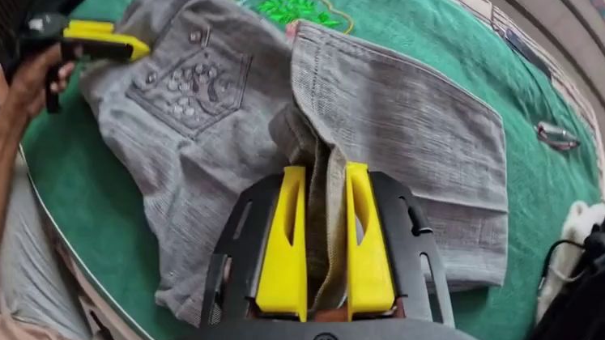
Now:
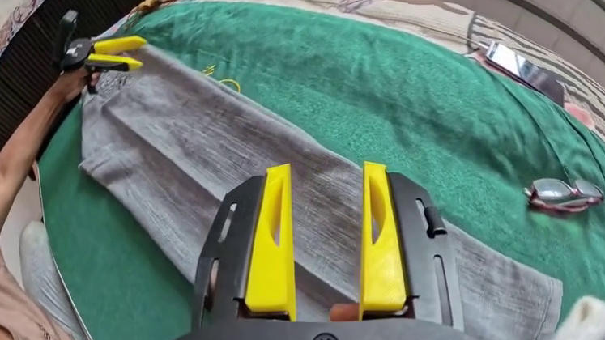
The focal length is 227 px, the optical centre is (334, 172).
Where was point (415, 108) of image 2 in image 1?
[474, 56]
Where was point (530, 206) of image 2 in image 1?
[539, 136]
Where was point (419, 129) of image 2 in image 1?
[476, 71]
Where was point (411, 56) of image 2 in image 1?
[467, 22]
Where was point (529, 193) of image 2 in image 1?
[537, 129]
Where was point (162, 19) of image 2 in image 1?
out of view
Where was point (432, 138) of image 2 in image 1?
[484, 79]
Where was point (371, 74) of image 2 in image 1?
[442, 24]
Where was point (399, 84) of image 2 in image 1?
[461, 37]
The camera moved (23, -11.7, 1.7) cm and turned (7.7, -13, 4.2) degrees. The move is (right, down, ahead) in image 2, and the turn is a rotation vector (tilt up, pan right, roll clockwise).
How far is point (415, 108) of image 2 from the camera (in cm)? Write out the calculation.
Same point in image 1: (474, 56)
Lens distortion: too large to triangulate
Depth by eye: about 32.1 cm
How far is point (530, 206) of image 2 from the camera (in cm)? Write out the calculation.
Same point in image 1: (539, 136)
Lens distortion: too large to triangulate
Depth by eye: about 25.4 cm
